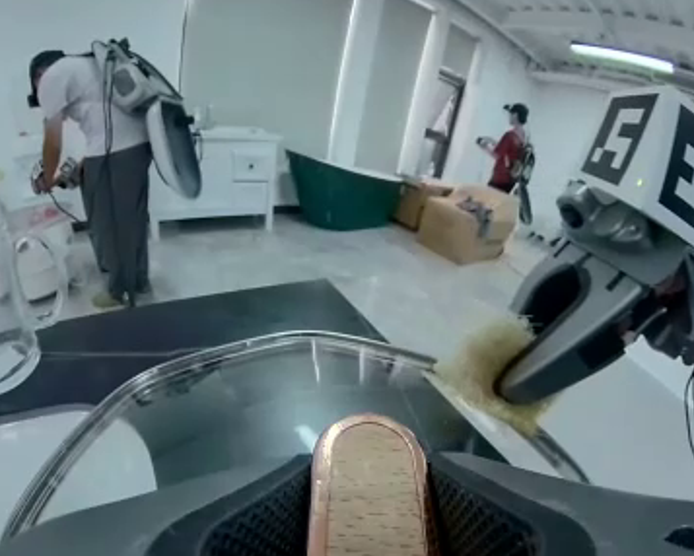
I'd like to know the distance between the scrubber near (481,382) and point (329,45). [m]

3.36 m

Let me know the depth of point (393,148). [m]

3.46 m

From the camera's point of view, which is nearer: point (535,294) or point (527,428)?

point (527,428)

